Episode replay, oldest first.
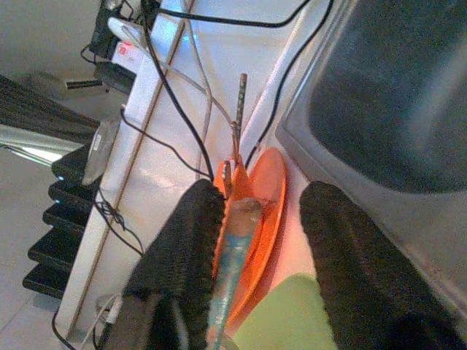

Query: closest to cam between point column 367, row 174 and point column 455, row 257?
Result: point column 455, row 257
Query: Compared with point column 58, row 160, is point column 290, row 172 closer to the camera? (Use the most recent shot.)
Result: yes
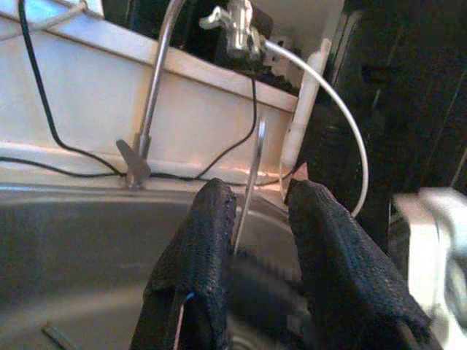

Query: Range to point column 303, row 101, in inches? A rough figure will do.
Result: 24 inches
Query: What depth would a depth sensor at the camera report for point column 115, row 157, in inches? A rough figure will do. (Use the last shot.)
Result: 20 inches
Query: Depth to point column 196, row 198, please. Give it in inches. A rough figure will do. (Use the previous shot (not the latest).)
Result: 3 inches
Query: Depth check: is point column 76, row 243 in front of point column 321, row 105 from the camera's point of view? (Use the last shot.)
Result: yes
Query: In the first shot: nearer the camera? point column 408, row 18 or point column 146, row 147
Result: point column 408, row 18
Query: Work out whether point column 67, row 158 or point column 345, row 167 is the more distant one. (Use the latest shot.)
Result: point column 345, row 167
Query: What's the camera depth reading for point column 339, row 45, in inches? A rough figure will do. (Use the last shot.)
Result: 22 inches
